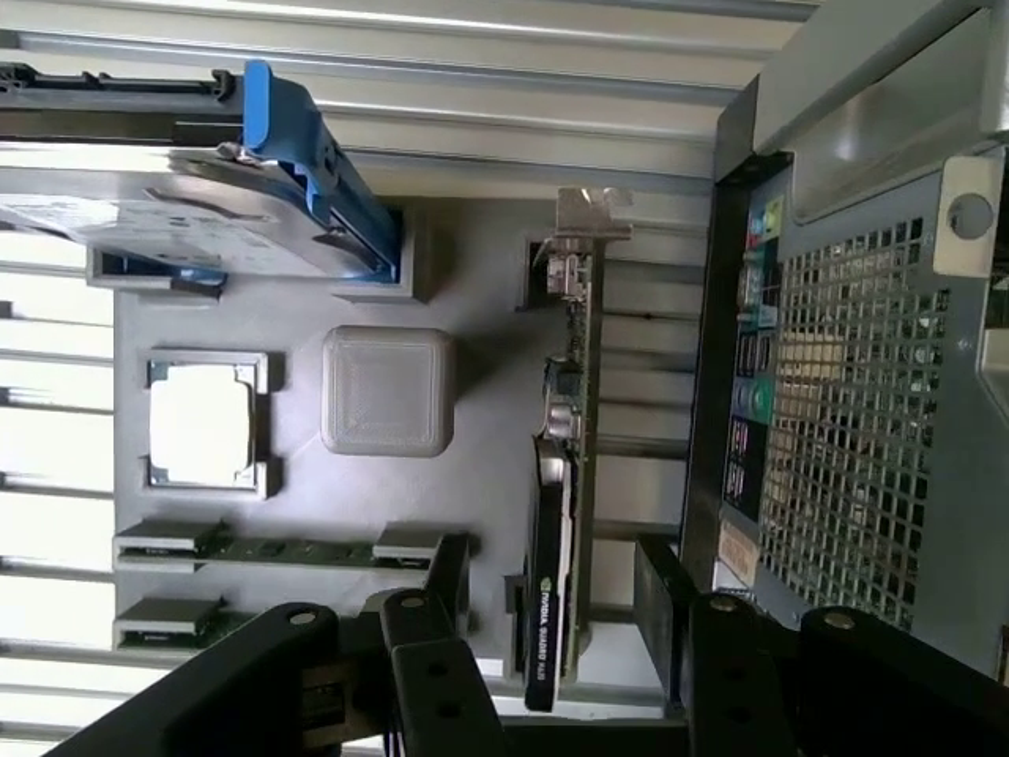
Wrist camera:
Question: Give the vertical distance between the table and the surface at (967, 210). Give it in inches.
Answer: It's 6.1 inches up.

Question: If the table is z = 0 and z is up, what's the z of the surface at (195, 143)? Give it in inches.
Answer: Its height is 6.2 inches.

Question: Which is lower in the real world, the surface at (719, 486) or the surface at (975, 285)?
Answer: It's the surface at (719, 486).

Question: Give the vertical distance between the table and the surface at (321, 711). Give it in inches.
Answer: Its height is 7.5 inches.

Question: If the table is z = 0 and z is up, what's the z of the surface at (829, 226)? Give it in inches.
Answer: It's 3.3 inches up.

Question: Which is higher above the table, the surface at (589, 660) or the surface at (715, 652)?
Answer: The surface at (715, 652) is higher.

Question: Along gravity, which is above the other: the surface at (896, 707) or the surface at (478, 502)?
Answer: It's the surface at (896, 707).

